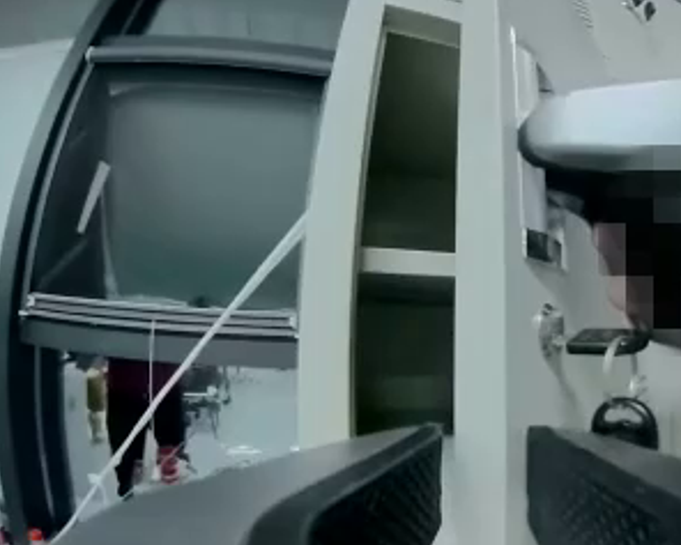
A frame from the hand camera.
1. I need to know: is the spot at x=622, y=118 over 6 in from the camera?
no
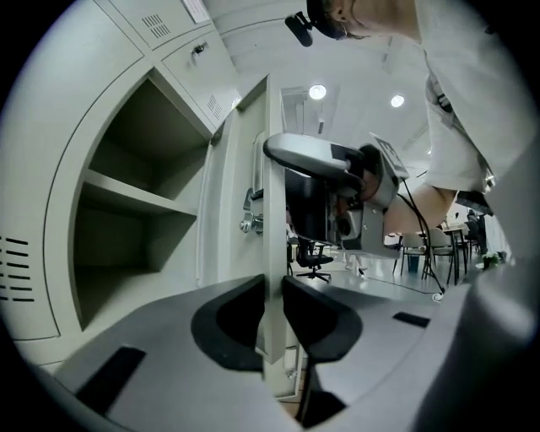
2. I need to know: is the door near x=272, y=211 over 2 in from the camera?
yes
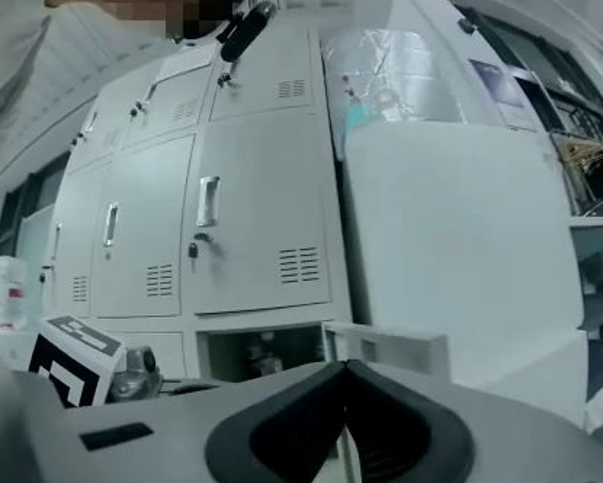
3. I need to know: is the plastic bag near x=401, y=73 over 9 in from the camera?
yes
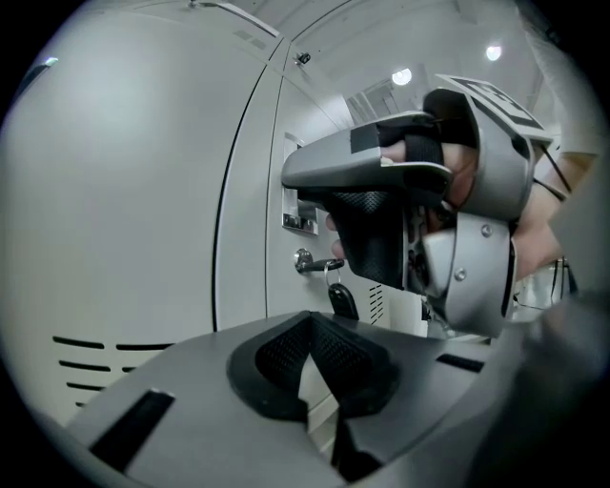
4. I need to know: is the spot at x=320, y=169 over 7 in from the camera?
no
